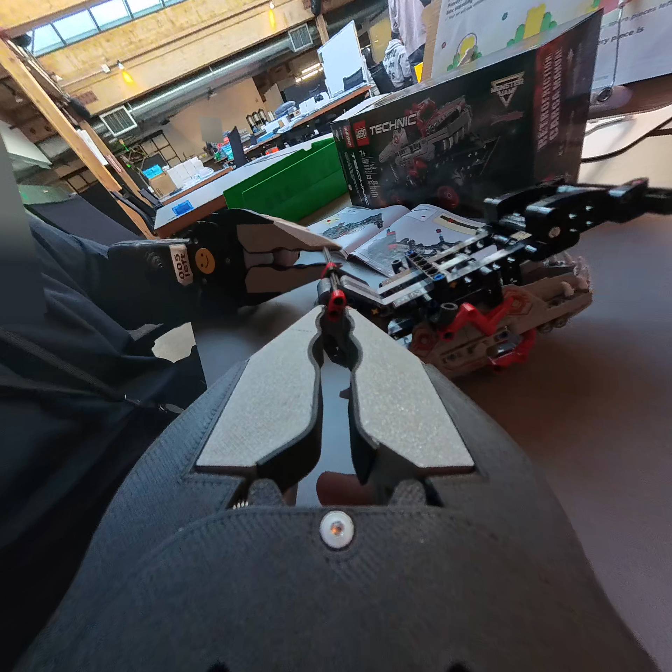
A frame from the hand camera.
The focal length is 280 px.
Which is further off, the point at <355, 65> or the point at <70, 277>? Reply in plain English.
The point at <355, 65>, I'd say.

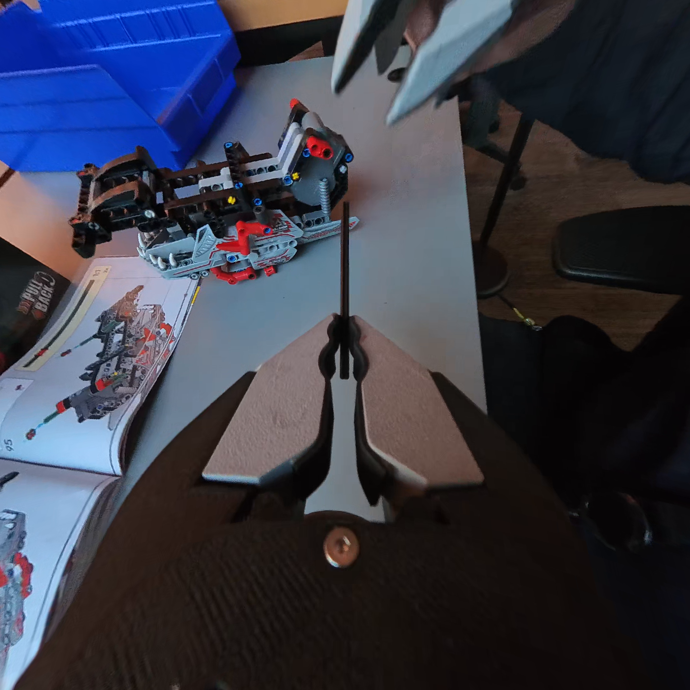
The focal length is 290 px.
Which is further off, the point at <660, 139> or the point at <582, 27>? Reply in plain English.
The point at <660, 139>, I'd say.

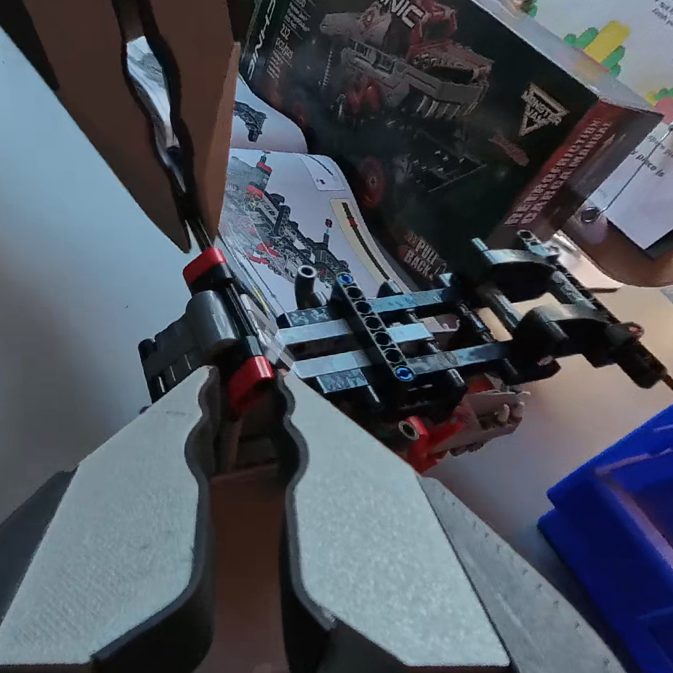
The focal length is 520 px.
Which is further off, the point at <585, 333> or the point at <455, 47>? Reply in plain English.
The point at <455, 47>, I'd say.

